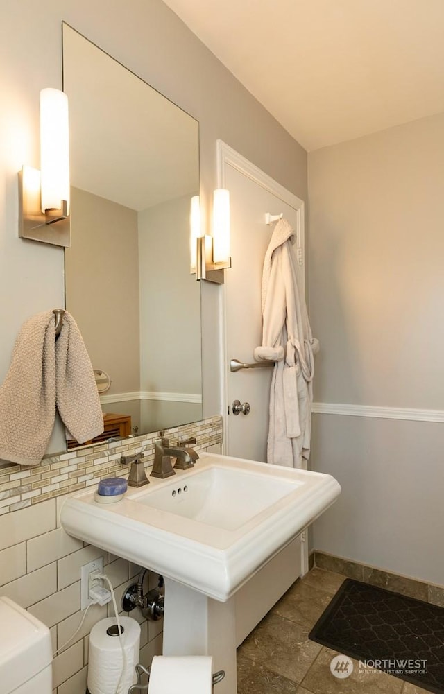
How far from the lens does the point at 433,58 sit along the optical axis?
66.0 inches

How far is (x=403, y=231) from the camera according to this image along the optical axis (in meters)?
2.15

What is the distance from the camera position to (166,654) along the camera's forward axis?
3.45 feet

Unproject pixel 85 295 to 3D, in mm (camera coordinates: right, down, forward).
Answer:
(-389, -149, 1141)

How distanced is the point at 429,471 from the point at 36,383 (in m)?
1.97

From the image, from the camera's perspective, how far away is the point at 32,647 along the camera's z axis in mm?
741

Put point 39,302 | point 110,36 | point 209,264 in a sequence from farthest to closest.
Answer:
point 209,264
point 110,36
point 39,302

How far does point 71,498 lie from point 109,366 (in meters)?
0.38

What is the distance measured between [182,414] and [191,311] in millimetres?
390

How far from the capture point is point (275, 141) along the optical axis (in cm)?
209

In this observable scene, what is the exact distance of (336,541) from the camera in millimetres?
2318

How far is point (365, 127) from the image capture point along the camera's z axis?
7.17 ft

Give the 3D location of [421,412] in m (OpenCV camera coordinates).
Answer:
(1.04, 0.34, 2.09)

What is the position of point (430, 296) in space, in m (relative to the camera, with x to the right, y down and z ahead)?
(1.08, -0.26, 2.07)

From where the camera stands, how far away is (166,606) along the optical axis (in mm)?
1070

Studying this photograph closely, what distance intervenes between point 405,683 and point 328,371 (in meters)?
1.43

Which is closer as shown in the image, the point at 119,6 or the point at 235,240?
the point at 119,6

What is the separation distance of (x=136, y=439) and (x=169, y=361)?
0.30 m

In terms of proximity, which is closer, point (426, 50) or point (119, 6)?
point (119, 6)

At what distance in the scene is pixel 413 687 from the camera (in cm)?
149

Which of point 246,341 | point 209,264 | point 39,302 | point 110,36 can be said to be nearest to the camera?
point 39,302

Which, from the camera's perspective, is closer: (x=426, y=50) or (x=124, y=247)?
(x=124, y=247)

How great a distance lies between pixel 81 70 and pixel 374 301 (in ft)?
5.74
